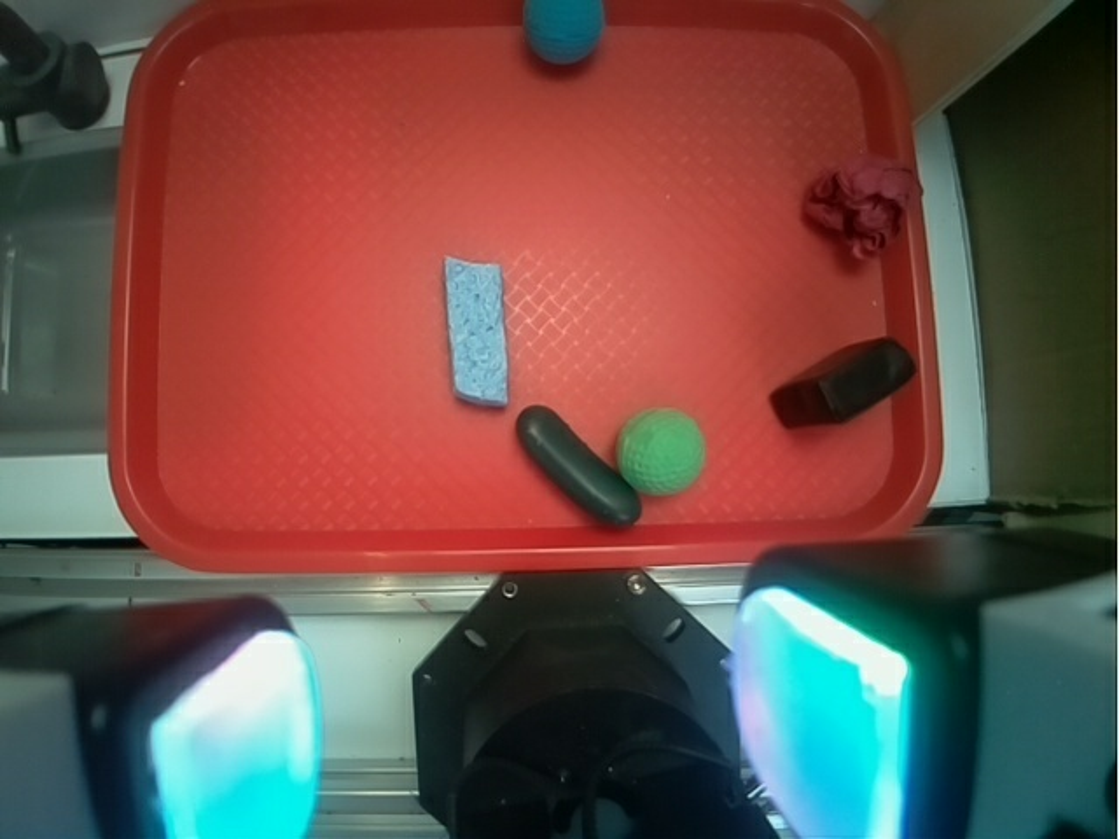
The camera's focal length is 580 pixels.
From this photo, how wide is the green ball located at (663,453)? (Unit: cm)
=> 4.0 cm
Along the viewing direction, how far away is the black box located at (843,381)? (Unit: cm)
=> 25.4 cm
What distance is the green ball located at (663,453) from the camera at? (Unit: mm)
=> 258 mm
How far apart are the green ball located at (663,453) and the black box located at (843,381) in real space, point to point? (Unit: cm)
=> 8.7 cm
